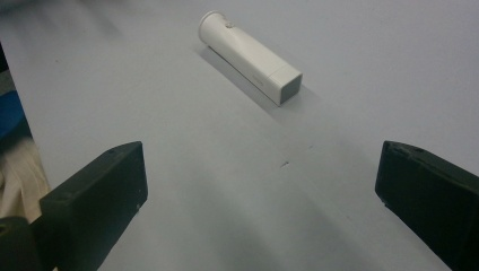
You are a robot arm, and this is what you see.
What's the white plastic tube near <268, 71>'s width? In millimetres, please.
23 millimetres

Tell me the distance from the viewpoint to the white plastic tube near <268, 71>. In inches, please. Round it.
6 inches

